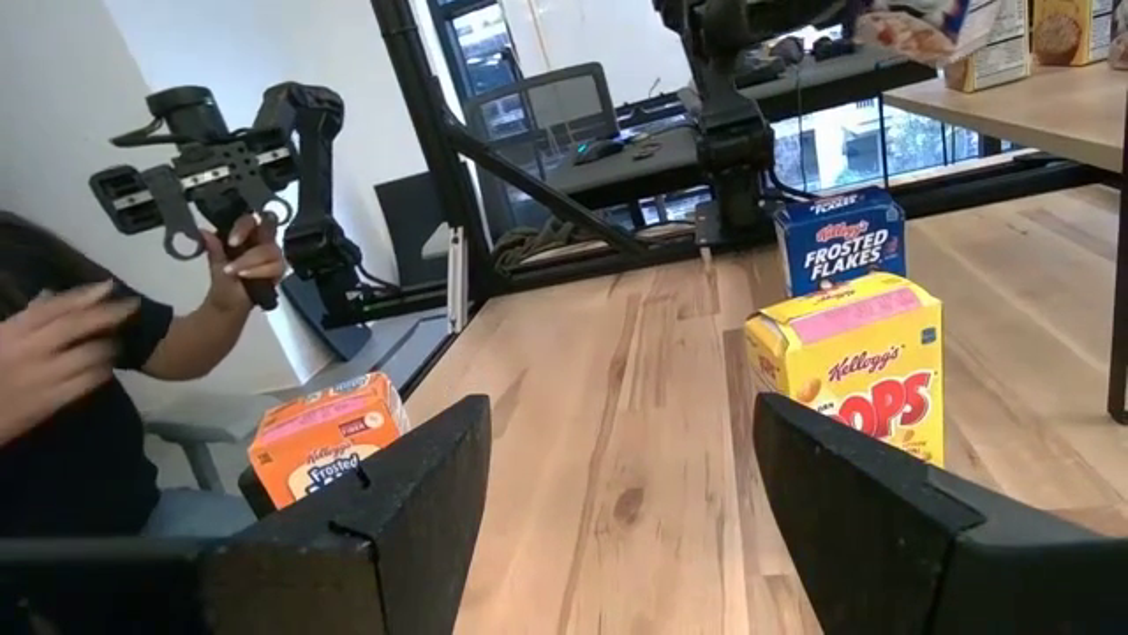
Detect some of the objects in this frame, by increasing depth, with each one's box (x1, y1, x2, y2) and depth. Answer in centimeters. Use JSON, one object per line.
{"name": "yellow food box", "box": [746, 273, 945, 467], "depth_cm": 24.2}
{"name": "orange cereal box", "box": [249, 372, 409, 508], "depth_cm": 29.4}
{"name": "blue cereal box", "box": [776, 187, 906, 296], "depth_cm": 37.8}
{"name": "yellow food box", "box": [943, 0, 1031, 92], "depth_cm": 46.3}
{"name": "black office chair", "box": [464, 64, 619, 240], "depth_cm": 188.0}

